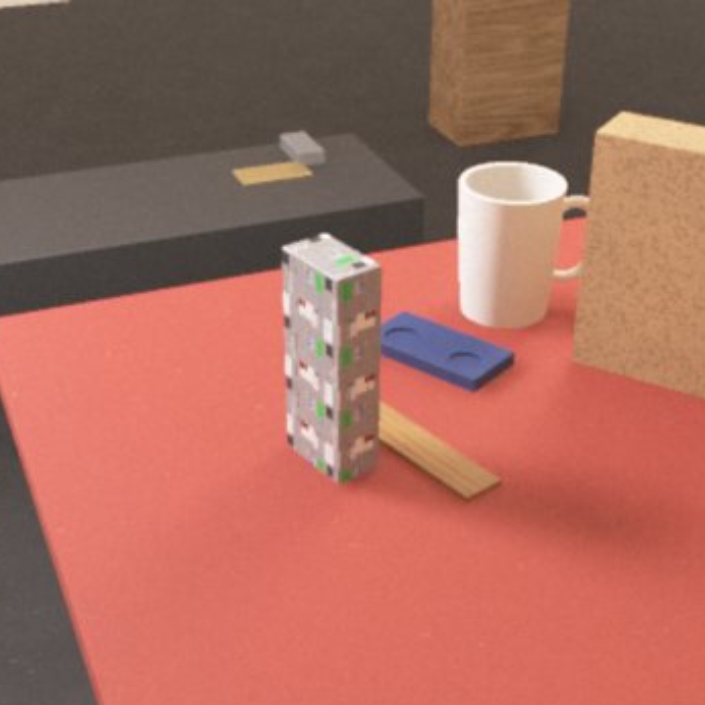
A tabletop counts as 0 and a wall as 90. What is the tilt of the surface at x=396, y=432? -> 1 degree
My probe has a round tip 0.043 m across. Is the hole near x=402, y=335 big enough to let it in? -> no
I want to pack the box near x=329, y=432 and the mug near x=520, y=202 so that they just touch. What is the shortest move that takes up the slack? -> 0.209 m
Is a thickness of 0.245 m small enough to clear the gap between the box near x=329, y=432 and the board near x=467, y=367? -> no
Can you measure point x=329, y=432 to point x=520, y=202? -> 0.284 m
